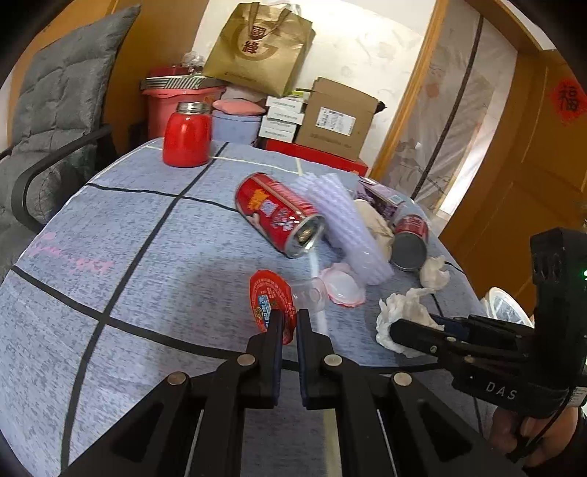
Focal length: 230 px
[request] What is the depth value of the spot at x=257, y=217 in mm? Reply in plain English.
[reply] It's 206 mm away.
[request] What's the camera's distance to the spot at x=194, y=417 in mm? Reply in plain English.
[reply] Depth: 58 mm.
[request] Camera distance of the spot at x=357, y=98 in mm? Reply in plain English.
[reply] About 616 mm from the camera.
[request] Compute the depth of the spot at x=131, y=304 in camera coordinates. Answer in mm. Reply in plain English.
[reply] Looks like 127 mm.
[request] Looking from the camera, how much further away is the spot at x=452, y=202 than the spot at x=199, y=200 in mm? Reply in plain English.
[reply] Depth difference is 1040 mm.
[request] How far away does the spot at x=174, y=383 sit from the point where this was shot in mm? Reply in plain English.
[reply] Estimated at 62 mm.
